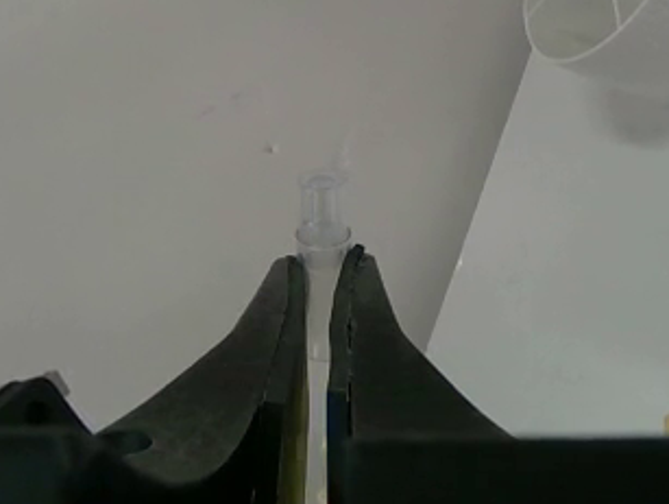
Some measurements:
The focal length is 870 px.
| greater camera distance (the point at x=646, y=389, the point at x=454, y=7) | The point at x=454, y=7. |
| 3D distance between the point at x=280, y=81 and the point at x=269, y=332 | 0.593 m. |
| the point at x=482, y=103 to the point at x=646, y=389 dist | 0.323 m. |
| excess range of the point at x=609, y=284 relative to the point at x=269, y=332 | 0.414 m. |
